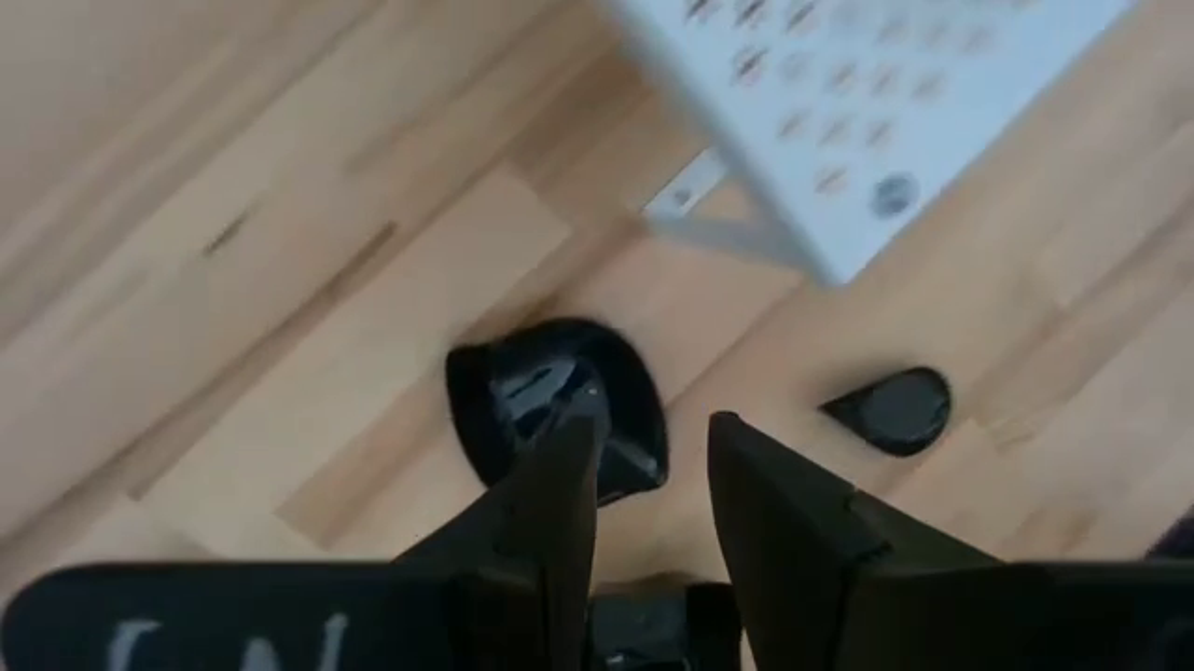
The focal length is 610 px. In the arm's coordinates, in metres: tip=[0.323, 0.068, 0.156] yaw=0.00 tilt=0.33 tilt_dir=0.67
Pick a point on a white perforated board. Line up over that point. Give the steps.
White perforated board: pixel (851, 94)
Going straight down, the gripper lands at: (538, 339)
Error right in the picture ≈ 0.053 m
Error up in the picture ≈ 0.070 m
Picture right, in the arm's axes = (cos(yaw), sin(yaw)) = (cos(0.00), sin(0.00)) = (1.000, 0.000)
Picture up, in the arm's axes = (-sin(yaw), cos(yaw)) = (0.000, 1.000)
Move = error right × picture right + error up × picture up = 0.053 × (1.000, 0.000) + 0.070 × (0.000, 1.000) = (0.053, 0.070) m
New position = tip + move = (0.323, 0.068) + (0.053, 0.070) = (0.376, 0.138) m
Length of the move = √(0.053² + 0.070²) = 0.088 m
Lined up before moving (within 0.02 m)? 0.088 ≥ 0.02, so no
